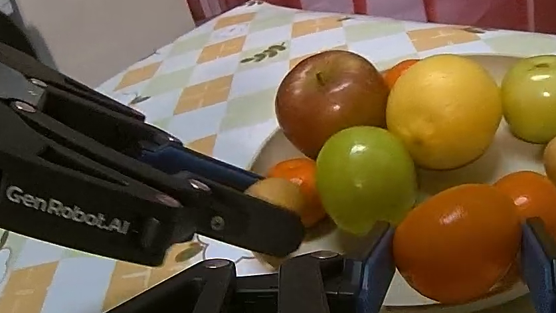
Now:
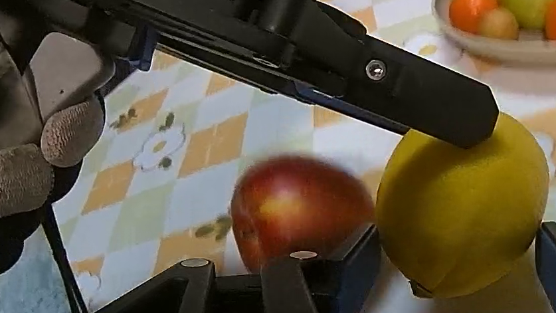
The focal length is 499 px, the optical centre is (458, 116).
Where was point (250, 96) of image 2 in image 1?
hidden
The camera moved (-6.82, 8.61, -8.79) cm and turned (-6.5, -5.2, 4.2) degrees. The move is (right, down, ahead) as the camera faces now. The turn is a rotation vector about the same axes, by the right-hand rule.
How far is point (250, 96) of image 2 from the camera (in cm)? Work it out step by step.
Same point in image 1: hidden, so can't triangulate
Depth: about 37.0 cm
